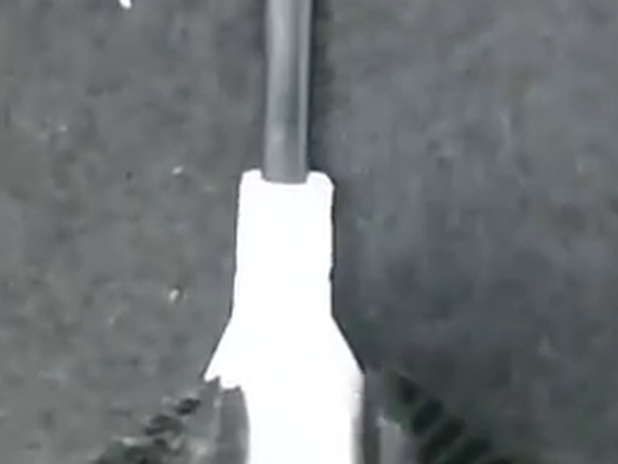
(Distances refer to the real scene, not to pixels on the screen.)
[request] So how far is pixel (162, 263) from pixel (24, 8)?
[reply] 31 mm
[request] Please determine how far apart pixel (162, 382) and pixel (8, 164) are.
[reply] 32 mm
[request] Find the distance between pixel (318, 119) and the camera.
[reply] 112 mm
